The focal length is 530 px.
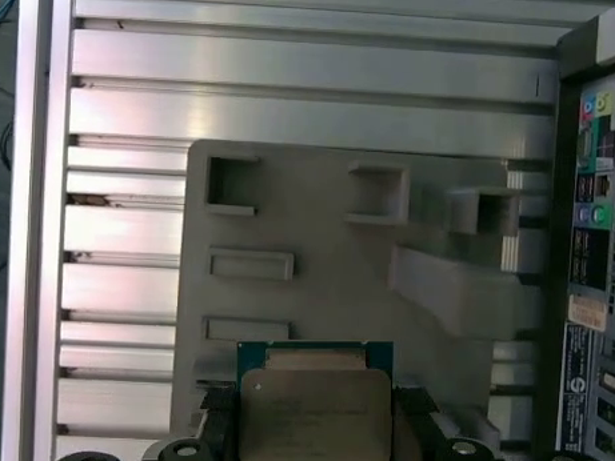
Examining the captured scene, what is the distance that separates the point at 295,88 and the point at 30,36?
0.182 metres

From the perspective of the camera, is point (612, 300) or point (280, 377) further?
point (612, 300)

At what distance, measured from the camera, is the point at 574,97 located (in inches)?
13.86

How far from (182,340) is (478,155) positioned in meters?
0.239

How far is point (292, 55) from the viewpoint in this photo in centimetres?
35.4

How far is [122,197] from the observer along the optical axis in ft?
1.157

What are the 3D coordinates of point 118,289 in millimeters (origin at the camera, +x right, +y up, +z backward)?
(-129, -40, -355)

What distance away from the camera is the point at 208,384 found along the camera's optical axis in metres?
0.340

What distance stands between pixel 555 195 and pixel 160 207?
0.265 metres

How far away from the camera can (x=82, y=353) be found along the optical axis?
357 mm

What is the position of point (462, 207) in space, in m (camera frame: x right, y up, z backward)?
(0.098, 0.015, -0.338)

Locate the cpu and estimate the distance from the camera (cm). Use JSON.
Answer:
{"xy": [314, 432], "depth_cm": 14.7}

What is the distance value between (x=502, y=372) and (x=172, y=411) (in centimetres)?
23.0

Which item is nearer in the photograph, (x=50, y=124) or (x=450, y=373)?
(x=50, y=124)

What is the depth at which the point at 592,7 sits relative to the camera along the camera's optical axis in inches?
14.49

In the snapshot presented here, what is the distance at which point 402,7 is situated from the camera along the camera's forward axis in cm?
35.8

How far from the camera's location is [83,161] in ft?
1.142

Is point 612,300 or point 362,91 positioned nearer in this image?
point 612,300
